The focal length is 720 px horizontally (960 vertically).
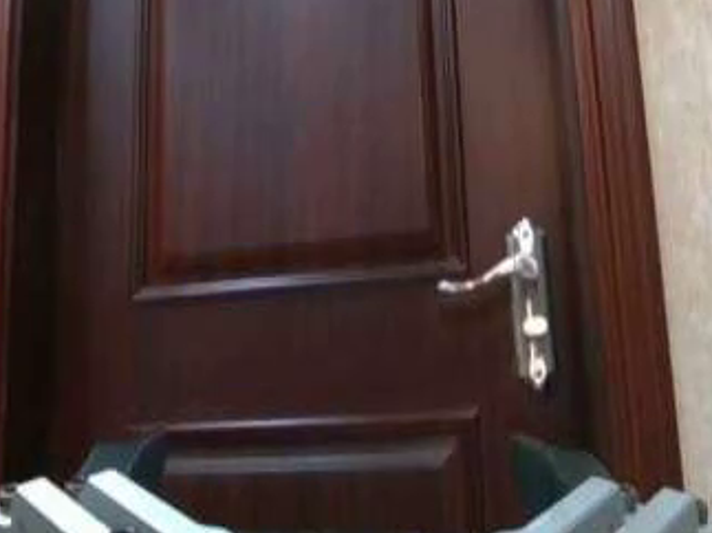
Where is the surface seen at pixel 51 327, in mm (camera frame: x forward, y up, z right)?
(968, -63, -420)

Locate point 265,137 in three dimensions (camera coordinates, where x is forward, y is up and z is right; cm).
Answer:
(96.4, 13.2, -12.2)

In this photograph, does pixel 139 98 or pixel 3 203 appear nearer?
pixel 3 203

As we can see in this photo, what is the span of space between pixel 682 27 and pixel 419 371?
41.0 centimetres

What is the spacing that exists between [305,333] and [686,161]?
460 millimetres

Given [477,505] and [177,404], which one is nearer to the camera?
[477,505]

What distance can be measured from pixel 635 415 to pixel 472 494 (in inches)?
8.26

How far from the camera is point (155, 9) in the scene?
1017mm

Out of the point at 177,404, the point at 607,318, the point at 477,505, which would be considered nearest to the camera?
the point at 607,318

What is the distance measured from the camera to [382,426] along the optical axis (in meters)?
0.889

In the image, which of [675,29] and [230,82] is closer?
[675,29]

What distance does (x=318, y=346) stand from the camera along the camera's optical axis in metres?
0.915

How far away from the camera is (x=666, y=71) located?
78.3 cm

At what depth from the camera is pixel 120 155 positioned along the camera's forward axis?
99.7 cm

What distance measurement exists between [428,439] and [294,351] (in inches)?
7.33

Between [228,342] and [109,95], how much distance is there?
33.2 cm

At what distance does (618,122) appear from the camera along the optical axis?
77.0 centimetres

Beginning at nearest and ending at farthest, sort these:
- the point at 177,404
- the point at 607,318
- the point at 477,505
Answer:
1. the point at 607,318
2. the point at 477,505
3. the point at 177,404

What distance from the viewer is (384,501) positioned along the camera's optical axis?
2.883 feet

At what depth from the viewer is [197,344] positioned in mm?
943

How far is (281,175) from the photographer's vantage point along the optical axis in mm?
953

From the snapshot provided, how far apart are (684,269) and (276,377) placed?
47.7 cm

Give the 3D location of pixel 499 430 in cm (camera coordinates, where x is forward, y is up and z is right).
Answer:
(86.2, -14.3, 16.7)
